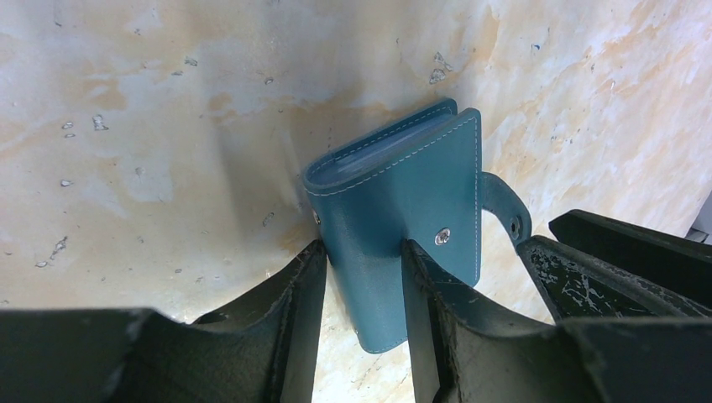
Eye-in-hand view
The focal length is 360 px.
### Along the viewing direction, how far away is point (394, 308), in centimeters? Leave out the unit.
16.5

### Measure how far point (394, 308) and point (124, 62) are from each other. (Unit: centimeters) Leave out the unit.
13.5

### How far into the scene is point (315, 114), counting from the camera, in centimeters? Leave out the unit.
12.4

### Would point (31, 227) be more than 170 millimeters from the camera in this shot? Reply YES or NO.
NO

